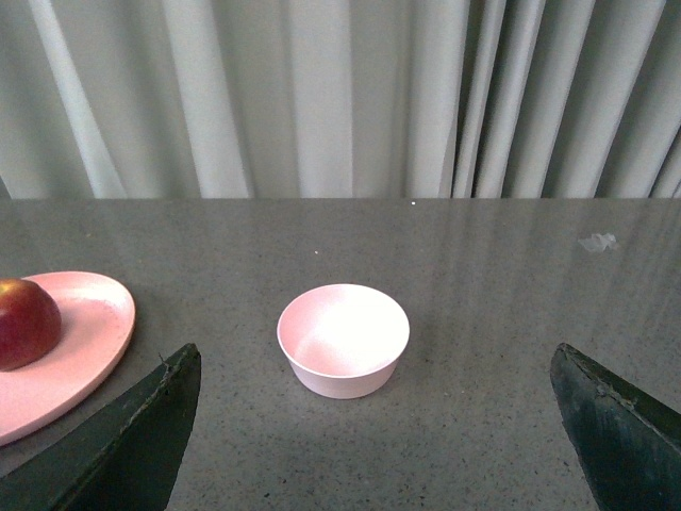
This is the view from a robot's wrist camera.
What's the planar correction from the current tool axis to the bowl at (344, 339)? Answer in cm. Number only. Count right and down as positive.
(-0.5, 21.9)
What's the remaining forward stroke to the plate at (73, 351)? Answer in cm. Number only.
23.6
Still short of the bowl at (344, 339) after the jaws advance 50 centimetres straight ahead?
No.
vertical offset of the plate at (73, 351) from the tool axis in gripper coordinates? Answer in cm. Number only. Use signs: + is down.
21.5
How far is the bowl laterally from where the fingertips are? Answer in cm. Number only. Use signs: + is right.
-0.5
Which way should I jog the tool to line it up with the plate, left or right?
left
